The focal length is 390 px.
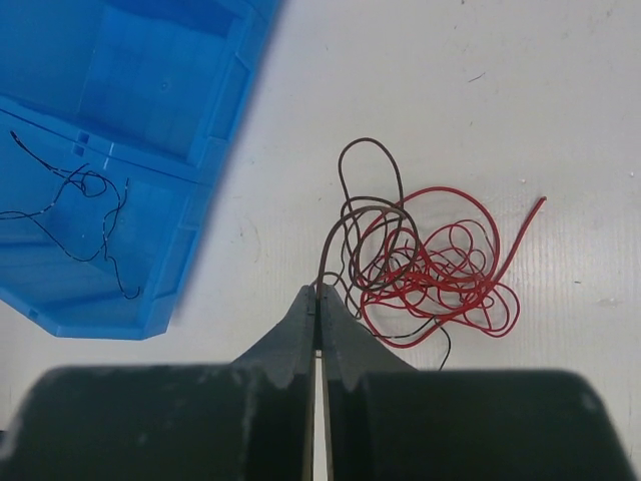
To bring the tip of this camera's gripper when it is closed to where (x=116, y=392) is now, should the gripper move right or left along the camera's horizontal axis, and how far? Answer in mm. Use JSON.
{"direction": "left", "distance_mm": 16}

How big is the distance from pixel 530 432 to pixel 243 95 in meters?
0.361

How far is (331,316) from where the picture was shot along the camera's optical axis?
10.9cm

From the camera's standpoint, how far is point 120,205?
0.422 m

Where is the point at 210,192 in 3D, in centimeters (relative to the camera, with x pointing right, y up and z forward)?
(-10.1, 4.8, 35.7)

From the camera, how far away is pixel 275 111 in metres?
0.364

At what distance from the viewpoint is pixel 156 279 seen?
13.39 inches

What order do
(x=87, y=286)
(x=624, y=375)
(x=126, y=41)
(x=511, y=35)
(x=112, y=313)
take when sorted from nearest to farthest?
(x=624, y=375)
(x=511, y=35)
(x=112, y=313)
(x=87, y=286)
(x=126, y=41)

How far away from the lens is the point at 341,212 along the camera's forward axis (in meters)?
0.345

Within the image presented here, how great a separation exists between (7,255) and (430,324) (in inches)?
16.35

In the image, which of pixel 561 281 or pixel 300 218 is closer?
pixel 561 281

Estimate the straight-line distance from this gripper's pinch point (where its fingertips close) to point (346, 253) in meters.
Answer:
0.194

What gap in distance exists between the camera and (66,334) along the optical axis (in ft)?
1.006

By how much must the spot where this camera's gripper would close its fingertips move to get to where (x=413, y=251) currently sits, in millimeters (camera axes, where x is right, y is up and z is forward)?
(77, 13, 174)

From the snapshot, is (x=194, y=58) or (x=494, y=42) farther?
(x=194, y=58)

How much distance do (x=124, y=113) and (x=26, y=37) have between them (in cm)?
10.3

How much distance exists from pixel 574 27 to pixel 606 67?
0.125 feet

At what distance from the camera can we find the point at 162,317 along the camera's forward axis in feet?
1.174

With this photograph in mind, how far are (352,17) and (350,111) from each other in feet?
0.273

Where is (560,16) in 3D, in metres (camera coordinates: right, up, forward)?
(0.178, 0.171, 0.288)

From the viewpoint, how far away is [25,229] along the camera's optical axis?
434 millimetres

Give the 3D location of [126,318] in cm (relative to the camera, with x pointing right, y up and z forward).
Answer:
(-17.6, -6.5, 35.0)

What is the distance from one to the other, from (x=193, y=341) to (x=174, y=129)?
217 mm

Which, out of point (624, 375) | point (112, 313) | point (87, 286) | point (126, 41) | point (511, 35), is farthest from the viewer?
point (126, 41)

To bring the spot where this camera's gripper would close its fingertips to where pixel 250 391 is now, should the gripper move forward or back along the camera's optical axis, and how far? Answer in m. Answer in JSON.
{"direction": "back", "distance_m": 0.116}

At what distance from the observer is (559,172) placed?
0.947 ft

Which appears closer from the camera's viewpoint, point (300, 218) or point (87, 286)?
point (300, 218)
